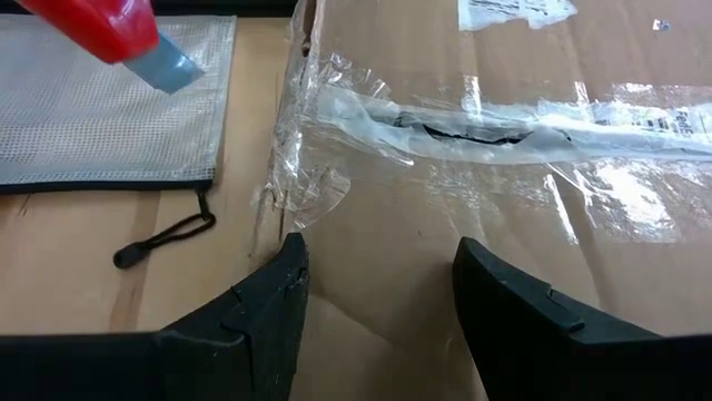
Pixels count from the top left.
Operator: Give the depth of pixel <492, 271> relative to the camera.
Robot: About 83 millimetres
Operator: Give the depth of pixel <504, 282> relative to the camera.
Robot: About 78 millimetres
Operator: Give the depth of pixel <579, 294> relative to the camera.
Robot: About 108 millimetres
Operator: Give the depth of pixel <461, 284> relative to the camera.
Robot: About 98 millimetres
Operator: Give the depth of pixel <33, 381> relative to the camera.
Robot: About 38 millimetres
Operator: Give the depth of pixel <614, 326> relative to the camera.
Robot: About 60 millimetres
